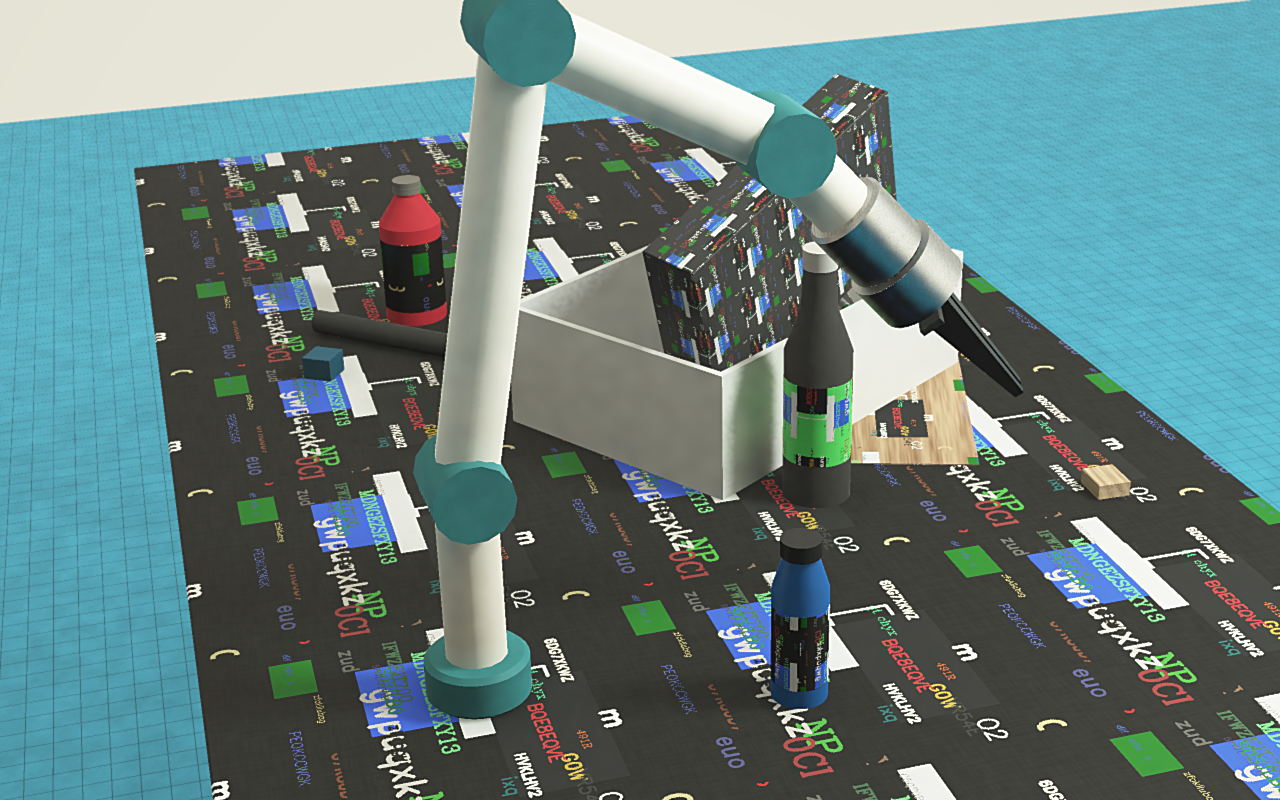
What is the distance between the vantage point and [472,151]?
1.199m

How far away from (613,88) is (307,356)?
775 millimetres

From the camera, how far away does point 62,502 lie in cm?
349.9

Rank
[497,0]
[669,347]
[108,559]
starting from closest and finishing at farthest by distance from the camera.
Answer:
[497,0] → [669,347] → [108,559]

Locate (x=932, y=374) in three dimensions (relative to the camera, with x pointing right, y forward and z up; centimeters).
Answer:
(29.3, 185.8, 2.6)

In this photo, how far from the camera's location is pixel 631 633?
56.82 inches

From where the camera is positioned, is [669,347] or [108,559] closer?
[669,347]

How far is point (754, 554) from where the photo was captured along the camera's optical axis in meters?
1.549

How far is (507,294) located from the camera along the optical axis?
4.036 ft

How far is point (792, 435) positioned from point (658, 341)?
0.351 metres

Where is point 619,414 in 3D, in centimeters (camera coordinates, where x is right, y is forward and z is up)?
(-1.9, 168.7, -1.3)

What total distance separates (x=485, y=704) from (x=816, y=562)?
25.9 centimetres

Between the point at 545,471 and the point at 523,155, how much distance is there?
1.801 feet

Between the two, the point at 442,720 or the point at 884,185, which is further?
the point at 884,185

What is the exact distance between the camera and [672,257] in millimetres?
1594

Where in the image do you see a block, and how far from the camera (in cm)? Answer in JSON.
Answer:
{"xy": [323, 363], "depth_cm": 188.0}

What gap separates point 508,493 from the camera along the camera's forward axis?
1278mm

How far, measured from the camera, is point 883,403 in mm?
1800
